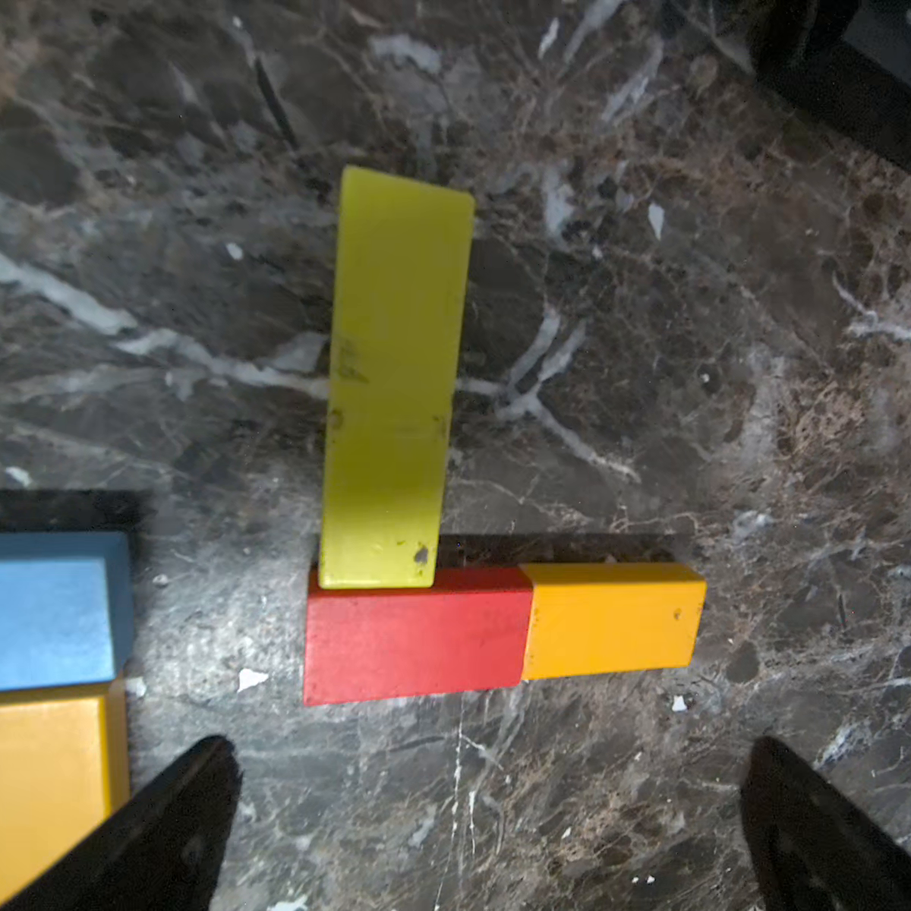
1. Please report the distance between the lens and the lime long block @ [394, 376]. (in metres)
Maybe 0.121m.
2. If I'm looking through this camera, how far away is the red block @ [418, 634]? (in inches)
5.4in.
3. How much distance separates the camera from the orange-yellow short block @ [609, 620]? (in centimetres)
Maybe 15.7cm.
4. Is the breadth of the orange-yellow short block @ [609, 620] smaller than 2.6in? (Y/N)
Y
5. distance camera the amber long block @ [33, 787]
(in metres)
The amber long block @ [33, 787] sits about 0.117m away.
